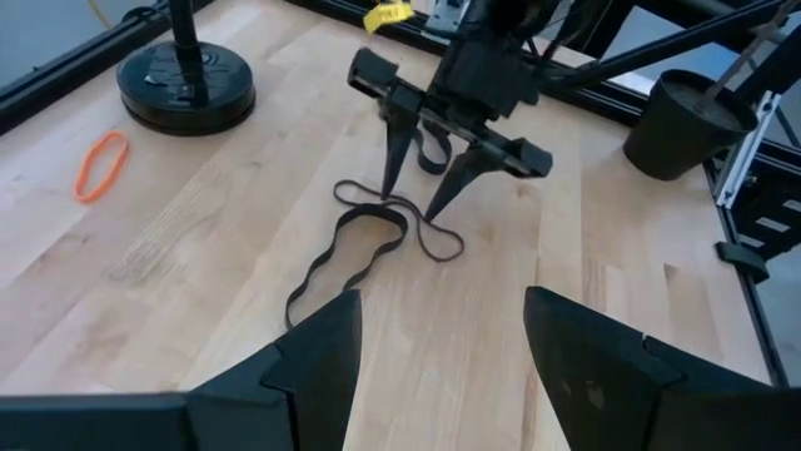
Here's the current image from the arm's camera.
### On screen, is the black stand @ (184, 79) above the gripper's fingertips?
yes

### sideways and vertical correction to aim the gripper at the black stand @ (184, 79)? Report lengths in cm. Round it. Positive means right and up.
-23, +6

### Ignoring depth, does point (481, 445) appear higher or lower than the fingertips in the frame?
lower

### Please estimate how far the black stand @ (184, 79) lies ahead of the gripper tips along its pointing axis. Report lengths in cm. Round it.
33

